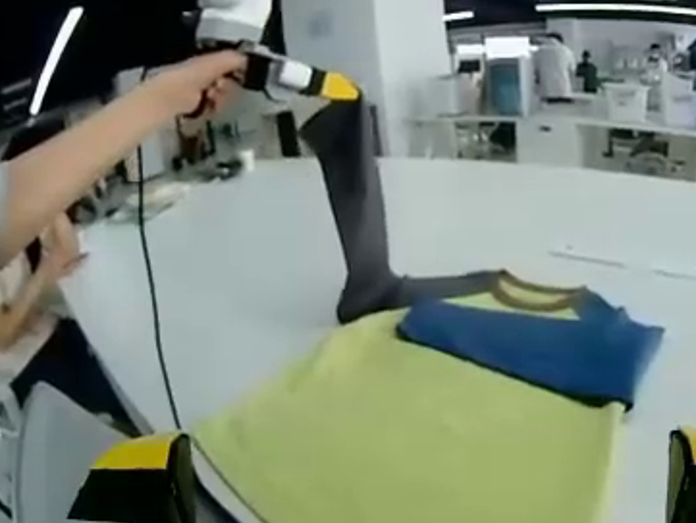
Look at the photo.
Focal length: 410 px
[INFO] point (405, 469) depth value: 306 mm
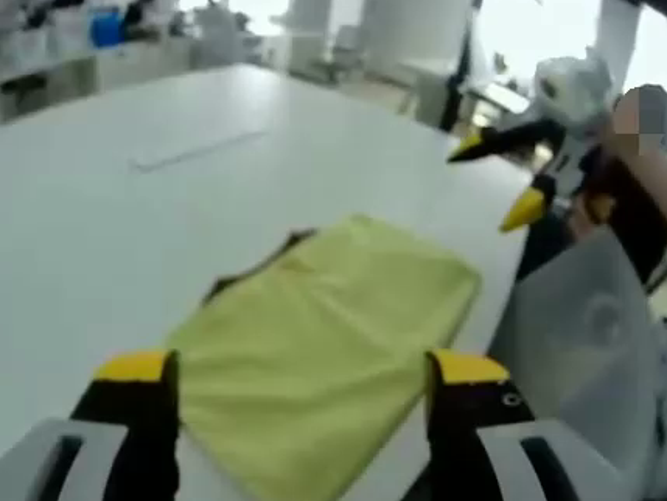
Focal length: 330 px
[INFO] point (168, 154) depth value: 542 mm
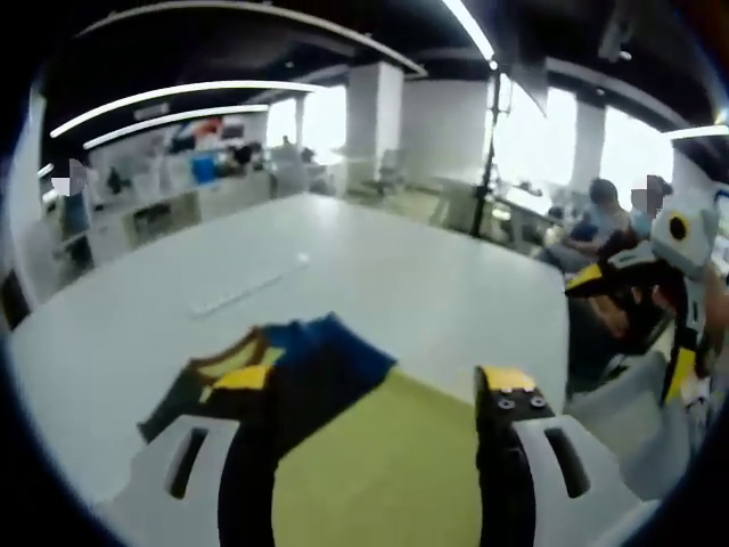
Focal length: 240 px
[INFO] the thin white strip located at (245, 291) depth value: 441 mm
